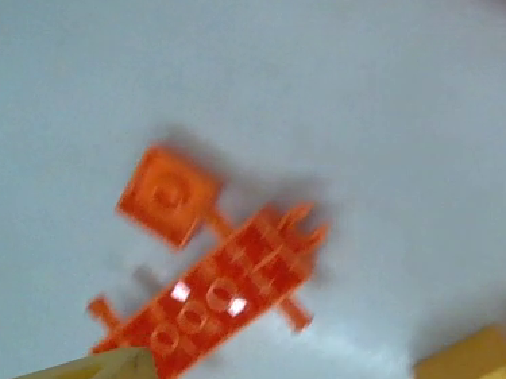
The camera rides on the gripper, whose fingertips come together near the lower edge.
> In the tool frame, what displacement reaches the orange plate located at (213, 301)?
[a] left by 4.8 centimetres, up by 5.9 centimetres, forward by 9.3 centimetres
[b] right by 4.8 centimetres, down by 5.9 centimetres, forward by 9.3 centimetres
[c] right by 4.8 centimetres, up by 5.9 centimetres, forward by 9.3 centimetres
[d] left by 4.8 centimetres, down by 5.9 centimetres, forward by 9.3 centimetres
d
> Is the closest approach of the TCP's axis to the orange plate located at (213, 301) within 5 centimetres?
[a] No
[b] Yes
a
